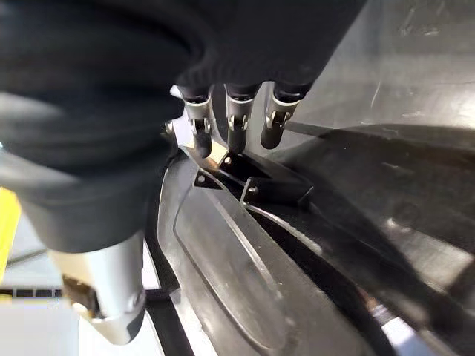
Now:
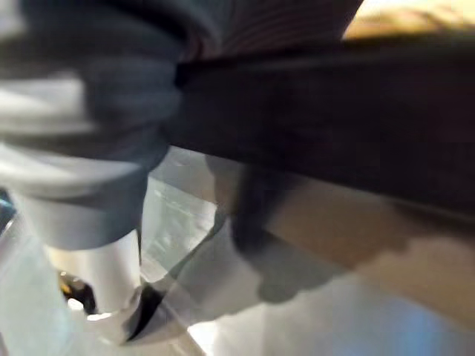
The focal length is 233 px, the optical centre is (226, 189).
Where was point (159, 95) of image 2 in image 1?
moved
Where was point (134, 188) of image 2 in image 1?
on the gripper
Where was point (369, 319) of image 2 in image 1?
out of view
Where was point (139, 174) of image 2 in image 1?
on the gripper
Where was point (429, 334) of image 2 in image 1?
out of view
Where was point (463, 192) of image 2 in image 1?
out of view
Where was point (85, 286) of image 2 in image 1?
on the gripper
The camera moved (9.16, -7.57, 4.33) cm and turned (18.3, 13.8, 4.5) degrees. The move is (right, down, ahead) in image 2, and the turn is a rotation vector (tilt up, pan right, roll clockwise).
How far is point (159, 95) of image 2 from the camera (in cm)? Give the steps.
In image 1: it moved, so can't triangulate
Estimated depth ≈ 5.6 cm
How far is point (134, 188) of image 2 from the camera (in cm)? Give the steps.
In image 1: it moves with the camera, so can't triangulate
Estimated depth ≈ 6.3 cm
